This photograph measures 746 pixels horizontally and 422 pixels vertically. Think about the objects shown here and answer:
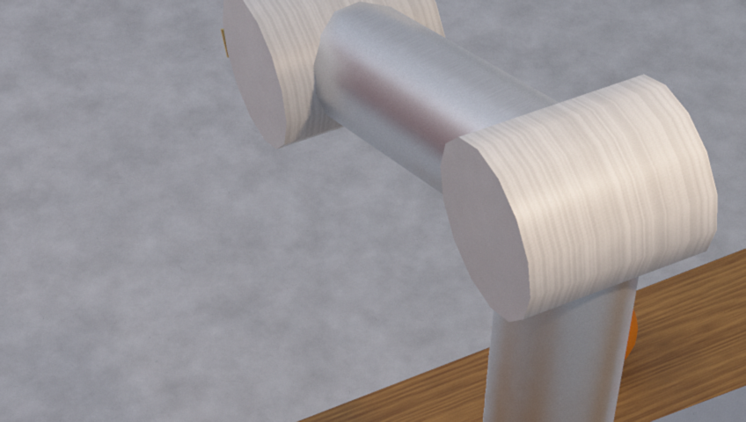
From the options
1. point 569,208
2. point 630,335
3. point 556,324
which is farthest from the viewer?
point 630,335

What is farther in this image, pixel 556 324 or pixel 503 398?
pixel 503 398

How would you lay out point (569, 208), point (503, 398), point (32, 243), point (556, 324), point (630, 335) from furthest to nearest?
point (32, 243) → point (630, 335) → point (503, 398) → point (556, 324) → point (569, 208)

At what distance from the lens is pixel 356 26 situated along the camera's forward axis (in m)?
1.278

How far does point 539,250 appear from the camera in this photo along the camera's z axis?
3.513 feet

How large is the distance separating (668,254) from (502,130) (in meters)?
0.115

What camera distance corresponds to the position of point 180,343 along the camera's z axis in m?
2.684

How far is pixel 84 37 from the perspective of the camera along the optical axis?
121.93 inches

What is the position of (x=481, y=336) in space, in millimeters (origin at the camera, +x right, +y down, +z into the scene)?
(144, 166, 2690)

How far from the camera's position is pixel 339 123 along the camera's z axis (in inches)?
52.43

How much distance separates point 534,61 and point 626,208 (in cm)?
198.6

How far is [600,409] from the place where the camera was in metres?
1.232

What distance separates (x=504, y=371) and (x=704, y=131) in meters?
1.795

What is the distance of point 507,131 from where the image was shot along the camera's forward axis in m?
1.100

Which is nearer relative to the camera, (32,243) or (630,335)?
(630,335)

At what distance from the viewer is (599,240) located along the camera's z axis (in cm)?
108.3

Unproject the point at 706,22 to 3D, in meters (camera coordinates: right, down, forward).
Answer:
(0.512, -0.289, 3.114)

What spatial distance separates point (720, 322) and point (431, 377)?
27.3 centimetres

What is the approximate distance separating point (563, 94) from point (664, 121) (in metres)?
1.915

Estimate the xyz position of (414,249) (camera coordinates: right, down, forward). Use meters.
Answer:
(0.058, 0.053, 2.796)

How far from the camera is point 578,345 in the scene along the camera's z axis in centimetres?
117.0

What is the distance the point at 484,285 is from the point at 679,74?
1.946m

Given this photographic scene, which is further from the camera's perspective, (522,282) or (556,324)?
(556,324)
